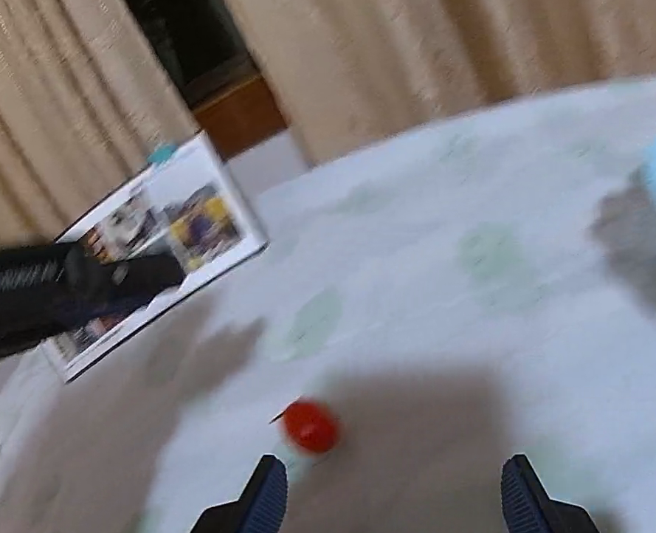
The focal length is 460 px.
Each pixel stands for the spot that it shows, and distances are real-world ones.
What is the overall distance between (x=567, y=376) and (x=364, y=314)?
0.450 ft

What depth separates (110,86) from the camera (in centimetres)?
66.3

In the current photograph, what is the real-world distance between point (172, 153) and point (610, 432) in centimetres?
45.0

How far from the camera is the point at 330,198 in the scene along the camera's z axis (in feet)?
1.61

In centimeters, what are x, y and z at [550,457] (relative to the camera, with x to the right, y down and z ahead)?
(8.2, 6.9, 14.2)

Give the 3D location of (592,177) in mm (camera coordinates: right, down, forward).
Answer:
(193, -75, 295)

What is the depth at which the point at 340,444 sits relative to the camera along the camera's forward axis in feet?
0.66

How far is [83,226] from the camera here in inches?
17.74

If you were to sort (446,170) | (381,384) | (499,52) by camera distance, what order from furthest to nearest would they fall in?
(499,52), (446,170), (381,384)

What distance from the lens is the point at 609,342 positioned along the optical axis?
0.17 metres

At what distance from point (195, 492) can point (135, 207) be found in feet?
1.07

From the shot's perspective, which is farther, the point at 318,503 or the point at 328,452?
the point at 328,452

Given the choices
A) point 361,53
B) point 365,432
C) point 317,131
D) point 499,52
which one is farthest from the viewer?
point 317,131

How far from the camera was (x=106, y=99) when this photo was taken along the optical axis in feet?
2.20

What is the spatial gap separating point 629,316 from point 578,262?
0.06 meters

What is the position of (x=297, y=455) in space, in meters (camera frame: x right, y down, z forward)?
(-0.017, 0.091, 0.208)

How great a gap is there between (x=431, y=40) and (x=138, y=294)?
26.34 inches

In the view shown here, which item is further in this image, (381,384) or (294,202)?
(294,202)

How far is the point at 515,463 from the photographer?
0.322ft

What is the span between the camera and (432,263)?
0.958 feet

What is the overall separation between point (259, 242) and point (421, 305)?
0.801 feet

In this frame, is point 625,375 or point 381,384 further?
point 381,384

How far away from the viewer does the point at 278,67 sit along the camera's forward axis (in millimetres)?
647
